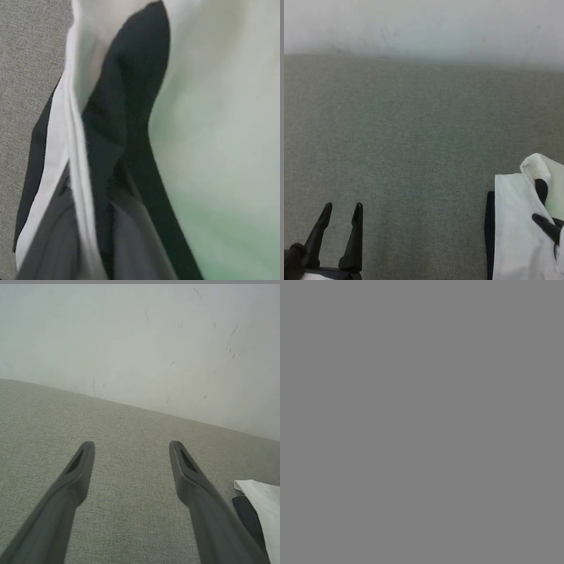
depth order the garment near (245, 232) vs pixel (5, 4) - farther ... pixel (5, 4)
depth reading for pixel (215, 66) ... 6.3 inches
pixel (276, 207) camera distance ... 6.4 inches
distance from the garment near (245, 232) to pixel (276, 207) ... 0.8 inches
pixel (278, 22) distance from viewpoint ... 6.5 inches
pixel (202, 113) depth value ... 6.4 inches
